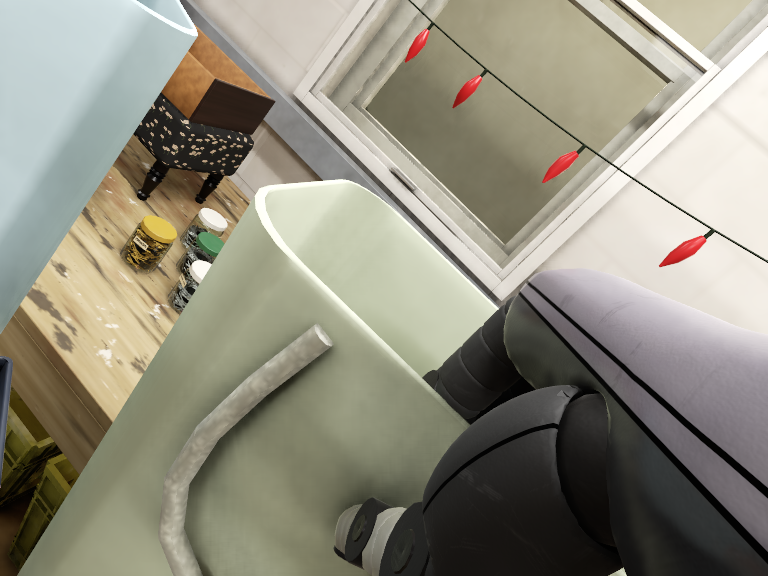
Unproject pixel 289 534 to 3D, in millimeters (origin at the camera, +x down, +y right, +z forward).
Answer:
(84, -32, 166)

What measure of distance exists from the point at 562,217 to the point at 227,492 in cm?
136.7

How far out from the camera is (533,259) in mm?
1418

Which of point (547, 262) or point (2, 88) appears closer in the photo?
point (2, 88)

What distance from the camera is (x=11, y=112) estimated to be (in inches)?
6.98

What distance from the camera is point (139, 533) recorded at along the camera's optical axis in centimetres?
19.0

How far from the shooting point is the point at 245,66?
1598 mm

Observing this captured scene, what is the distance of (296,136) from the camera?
156.6 cm

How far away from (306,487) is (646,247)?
4.569 feet

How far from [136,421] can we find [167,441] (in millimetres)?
17

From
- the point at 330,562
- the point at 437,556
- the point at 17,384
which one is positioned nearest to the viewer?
the point at 437,556

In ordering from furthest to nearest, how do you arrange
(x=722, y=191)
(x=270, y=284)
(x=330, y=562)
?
(x=722, y=191), (x=330, y=562), (x=270, y=284)

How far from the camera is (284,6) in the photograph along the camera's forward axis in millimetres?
1601

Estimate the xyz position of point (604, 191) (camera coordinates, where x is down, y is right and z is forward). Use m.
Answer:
(-0.262, 0.599, 1.334)

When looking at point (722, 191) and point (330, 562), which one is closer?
point (330, 562)

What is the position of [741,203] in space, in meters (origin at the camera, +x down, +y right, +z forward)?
(-0.214, 0.906, 1.243)

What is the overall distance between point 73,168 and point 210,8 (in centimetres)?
181.5

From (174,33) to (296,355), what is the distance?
13.7 cm

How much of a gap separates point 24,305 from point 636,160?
138.4cm

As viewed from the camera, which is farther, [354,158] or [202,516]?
[354,158]

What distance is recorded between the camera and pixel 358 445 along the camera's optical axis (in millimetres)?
148

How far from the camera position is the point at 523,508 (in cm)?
7.2

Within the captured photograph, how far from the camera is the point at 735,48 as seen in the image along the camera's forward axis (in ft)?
4.024
